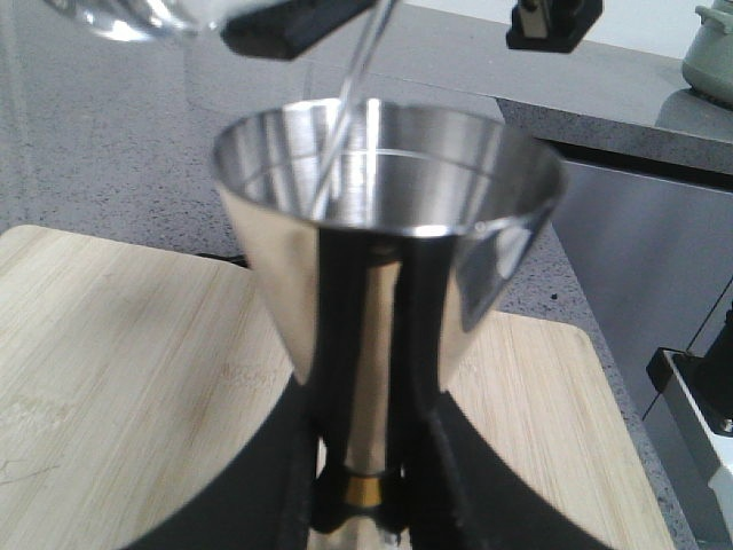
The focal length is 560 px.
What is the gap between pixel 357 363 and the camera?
78 mm

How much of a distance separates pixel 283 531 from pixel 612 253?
85.6cm

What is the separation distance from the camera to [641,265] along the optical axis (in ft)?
2.763

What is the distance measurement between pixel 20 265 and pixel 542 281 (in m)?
0.277

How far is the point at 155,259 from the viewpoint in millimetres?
266

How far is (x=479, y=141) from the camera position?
0.122m

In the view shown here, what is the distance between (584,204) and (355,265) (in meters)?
0.788

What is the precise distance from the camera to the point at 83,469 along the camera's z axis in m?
0.172

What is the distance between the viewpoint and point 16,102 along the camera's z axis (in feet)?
1.388

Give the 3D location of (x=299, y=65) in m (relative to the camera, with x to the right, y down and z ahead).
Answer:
(-0.079, -0.216, 0.659)

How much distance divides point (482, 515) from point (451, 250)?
3.0 cm

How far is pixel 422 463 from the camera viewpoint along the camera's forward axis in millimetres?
81

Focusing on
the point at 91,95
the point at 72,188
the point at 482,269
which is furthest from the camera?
the point at 91,95

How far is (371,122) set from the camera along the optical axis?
127mm

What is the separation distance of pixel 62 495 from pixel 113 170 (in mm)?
247

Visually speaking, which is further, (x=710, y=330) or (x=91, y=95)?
(x=710, y=330)

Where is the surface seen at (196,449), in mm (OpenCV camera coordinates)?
(-56, 64, 185)

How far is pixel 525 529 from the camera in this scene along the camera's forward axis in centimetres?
6.3

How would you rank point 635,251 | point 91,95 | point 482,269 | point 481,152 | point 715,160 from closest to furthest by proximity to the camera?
point 482,269 < point 481,152 < point 91,95 < point 715,160 < point 635,251

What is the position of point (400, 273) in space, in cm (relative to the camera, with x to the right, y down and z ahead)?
(0.4, 0.3, 6.8)

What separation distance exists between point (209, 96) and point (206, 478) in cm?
40.9

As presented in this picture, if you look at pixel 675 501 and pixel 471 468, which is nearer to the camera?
pixel 471 468

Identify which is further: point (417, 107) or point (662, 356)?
point (662, 356)
